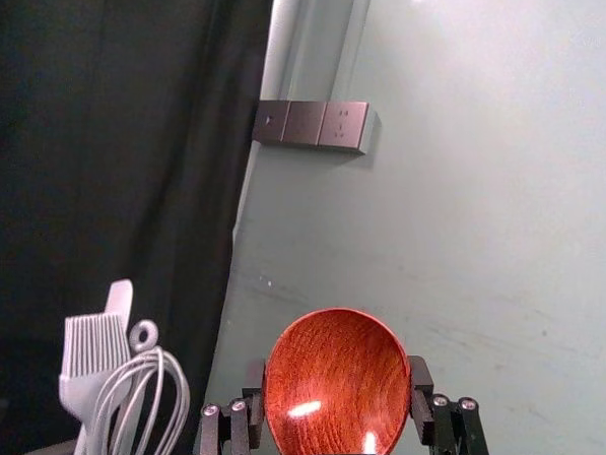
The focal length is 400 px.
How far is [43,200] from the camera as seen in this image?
0.680 m

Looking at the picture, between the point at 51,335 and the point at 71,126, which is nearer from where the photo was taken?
the point at 71,126

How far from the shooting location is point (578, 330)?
540mm

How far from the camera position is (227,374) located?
877mm

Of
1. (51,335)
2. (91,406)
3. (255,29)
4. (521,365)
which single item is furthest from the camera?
(255,29)

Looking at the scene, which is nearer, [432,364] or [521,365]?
[521,365]

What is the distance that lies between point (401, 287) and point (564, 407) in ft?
0.914

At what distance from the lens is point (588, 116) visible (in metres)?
0.558

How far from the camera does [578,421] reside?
531 mm

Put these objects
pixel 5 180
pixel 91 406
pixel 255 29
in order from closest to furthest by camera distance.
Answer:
pixel 91 406, pixel 5 180, pixel 255 29

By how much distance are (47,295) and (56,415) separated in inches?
8.70

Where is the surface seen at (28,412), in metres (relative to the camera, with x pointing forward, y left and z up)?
(0.704, 0.482, -0.326)

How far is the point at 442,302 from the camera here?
643 millimetres

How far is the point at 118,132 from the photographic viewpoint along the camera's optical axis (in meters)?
0.729

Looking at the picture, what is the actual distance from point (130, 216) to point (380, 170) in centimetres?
48.4

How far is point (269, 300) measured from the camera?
0.835 meters

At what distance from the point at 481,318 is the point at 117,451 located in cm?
54.0

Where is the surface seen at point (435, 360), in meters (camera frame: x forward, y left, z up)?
(0.640, -0.214, -0.214)

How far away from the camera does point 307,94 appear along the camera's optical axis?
2.726 ft

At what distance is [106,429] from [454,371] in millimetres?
548

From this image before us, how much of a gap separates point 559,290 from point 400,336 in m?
0.250

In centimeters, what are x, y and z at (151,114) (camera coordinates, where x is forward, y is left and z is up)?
(75.8, 28.7, 21.5)

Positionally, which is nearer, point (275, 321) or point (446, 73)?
point (446, 73)
